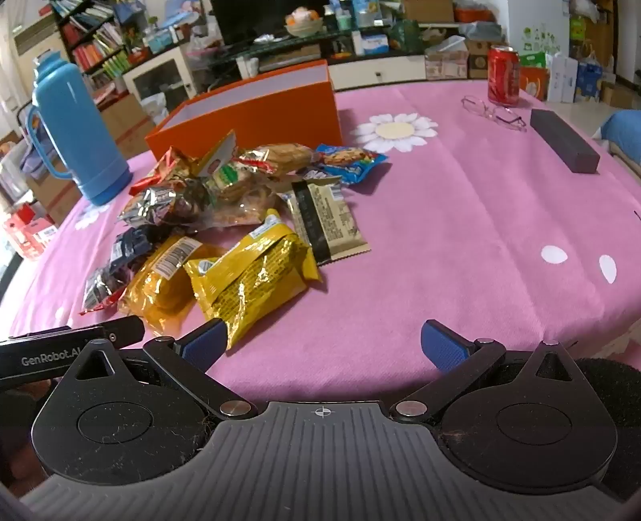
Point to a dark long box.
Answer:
[565, 140]

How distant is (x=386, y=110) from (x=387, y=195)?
0.844ft

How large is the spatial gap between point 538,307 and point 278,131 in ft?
1.217

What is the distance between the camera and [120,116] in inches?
50.85

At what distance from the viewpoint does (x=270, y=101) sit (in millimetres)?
353

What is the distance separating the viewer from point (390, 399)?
18.1cm

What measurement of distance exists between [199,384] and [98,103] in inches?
88.23

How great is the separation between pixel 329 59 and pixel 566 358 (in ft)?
5.848

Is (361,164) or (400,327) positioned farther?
(361,164)

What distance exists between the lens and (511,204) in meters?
0.279

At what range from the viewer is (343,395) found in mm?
190

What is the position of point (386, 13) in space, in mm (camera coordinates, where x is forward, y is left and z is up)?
(1386, -371, 1463)

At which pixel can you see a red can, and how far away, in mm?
(503,76), 413 mm

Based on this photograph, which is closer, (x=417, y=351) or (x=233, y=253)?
(x=417, y=351)

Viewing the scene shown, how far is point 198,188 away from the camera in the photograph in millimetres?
304

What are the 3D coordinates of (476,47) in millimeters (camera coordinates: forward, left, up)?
(1273, -871, 1182)

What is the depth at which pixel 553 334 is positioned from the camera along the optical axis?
0.578 feet

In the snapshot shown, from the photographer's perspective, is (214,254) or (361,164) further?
(361,164)

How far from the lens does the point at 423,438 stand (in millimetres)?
47
